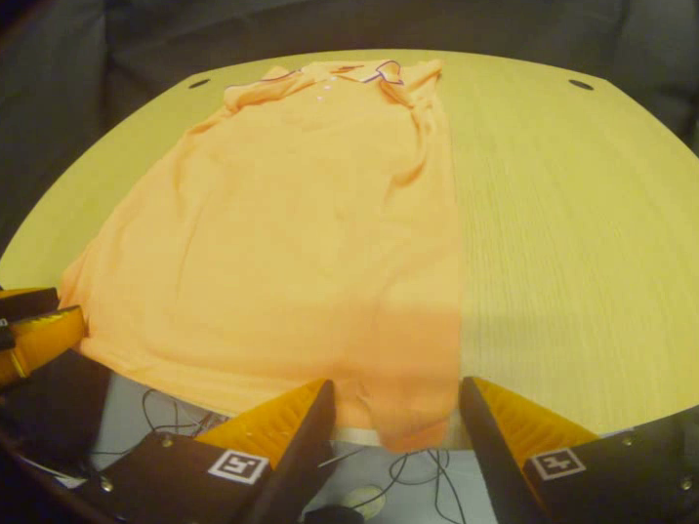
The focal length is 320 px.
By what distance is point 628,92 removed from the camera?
0.43m

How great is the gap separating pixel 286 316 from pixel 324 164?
15.7cm

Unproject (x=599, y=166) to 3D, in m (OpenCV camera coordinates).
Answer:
(0.253, -0.112, 0.229)

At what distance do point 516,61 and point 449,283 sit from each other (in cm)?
66.8

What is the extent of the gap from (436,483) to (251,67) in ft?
4.54

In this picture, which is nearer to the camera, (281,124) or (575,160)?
(575,160)

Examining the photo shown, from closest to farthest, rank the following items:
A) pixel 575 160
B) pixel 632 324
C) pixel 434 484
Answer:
pixel 632 324 → pixel 575 160 → pixel 434 484

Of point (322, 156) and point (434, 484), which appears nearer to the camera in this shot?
point (322, 156)

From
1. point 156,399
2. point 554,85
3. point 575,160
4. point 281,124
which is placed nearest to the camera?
point 575,160

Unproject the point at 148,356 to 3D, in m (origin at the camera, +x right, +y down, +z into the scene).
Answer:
(-0.134, 0.069, 0.164)

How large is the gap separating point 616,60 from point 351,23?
0.67m

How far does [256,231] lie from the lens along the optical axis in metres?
0.22

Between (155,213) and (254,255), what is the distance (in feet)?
0.44

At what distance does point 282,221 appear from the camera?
8.67 inches

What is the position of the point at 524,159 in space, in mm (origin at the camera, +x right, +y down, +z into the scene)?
(160, -109, 242)

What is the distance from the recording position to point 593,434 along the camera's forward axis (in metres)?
0.06

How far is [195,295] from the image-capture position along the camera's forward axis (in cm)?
18.9

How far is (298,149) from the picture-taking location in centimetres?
28.0

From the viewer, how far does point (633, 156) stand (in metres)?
0.24

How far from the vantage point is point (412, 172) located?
239 mm

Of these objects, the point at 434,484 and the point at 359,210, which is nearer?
the point at 359,210

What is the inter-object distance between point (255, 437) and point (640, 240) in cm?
29.3

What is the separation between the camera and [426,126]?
28.6cm
